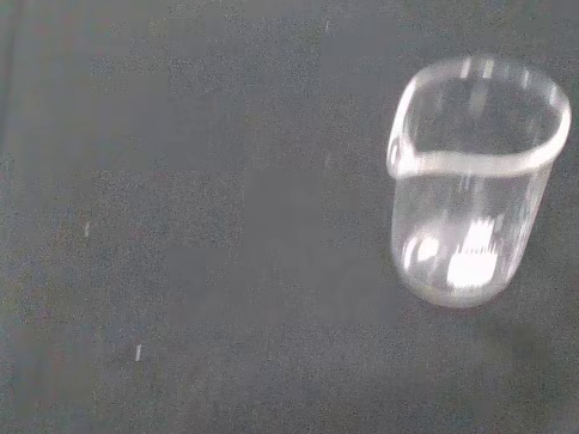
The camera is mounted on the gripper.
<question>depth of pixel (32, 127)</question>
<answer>14.3 in</answer>
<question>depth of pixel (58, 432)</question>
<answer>10.1 in</answer>
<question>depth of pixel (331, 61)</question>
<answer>15.4 in</answer>
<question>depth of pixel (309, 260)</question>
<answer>11.9 in</answer>
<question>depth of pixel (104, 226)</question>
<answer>12.6 in</answer>
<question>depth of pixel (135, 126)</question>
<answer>14.2 in</answer>
